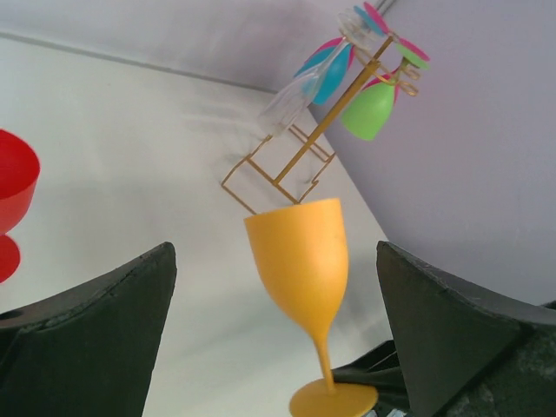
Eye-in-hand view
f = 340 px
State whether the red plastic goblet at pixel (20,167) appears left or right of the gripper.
left
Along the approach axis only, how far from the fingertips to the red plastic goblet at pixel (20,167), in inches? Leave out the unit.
5.3
